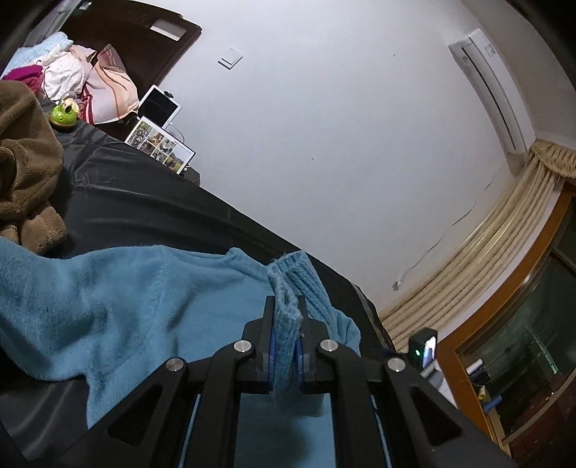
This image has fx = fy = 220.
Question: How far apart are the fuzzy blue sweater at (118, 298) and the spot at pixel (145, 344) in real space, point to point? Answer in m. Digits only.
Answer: 0.051

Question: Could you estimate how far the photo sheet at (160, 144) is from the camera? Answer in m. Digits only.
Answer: 0.673

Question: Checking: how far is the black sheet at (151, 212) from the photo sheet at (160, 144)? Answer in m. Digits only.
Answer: 0.550

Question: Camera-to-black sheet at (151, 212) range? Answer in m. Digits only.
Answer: 0.306

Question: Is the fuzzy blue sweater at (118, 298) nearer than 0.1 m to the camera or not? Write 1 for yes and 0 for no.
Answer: 0

